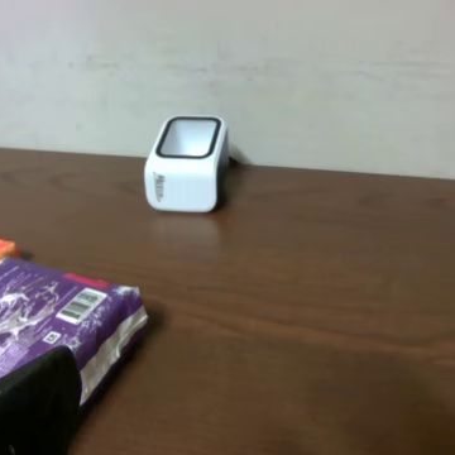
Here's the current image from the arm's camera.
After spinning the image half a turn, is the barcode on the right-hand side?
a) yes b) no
a)
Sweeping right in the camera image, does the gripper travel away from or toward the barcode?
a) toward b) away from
b)
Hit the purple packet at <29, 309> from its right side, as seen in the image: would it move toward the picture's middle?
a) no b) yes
a)
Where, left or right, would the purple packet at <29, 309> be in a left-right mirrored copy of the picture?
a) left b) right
b)
